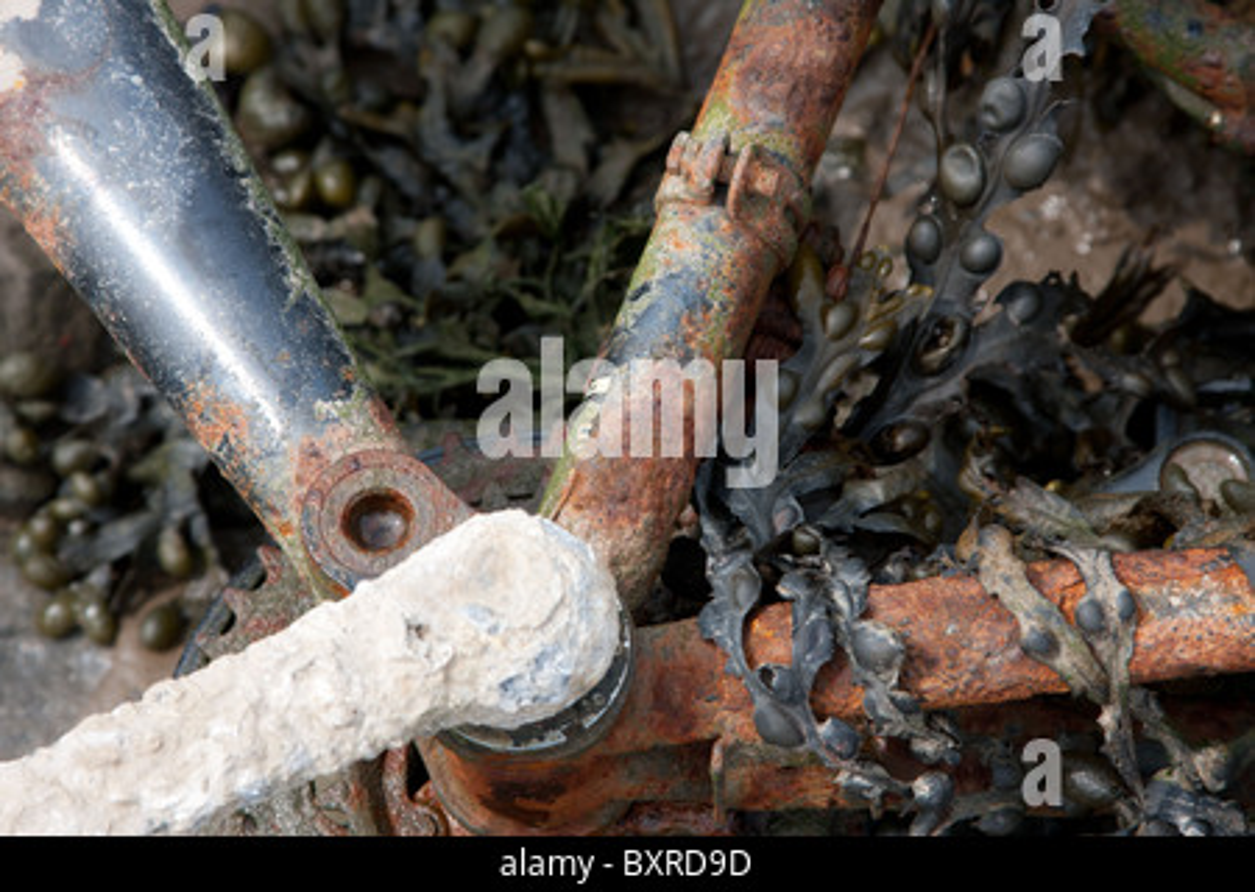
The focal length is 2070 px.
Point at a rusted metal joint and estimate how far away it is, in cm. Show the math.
Location: (372, 514)
Opposite edges: (308, 547), (436, 480)
Apparent size = sqrt((436 - 308)^2 + (547 - 480)^2) = 144 px
True size: about 3.0 cm
Distance from the camera = focal length * true size / apparent size = 2070 * 3.0 / 144 = 43.1 cm
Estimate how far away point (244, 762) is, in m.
0.372
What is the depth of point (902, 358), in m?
0.521
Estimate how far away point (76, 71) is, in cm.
45.5
